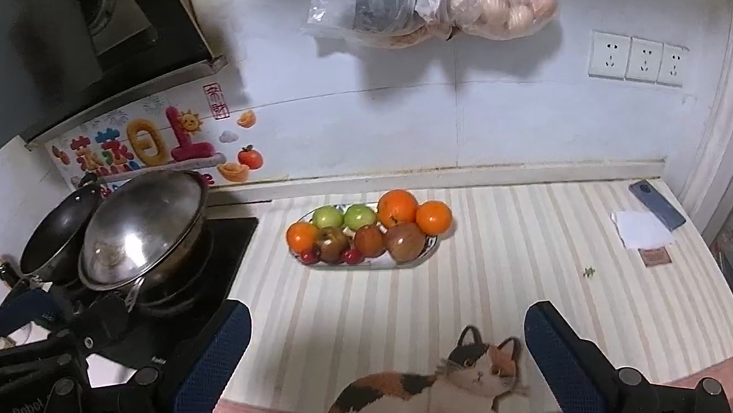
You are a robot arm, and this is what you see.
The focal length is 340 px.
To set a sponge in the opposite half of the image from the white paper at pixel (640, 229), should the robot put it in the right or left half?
Left
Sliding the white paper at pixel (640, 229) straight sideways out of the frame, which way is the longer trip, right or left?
Left
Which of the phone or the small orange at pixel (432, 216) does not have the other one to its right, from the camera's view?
The phone
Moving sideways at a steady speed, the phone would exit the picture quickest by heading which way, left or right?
Right
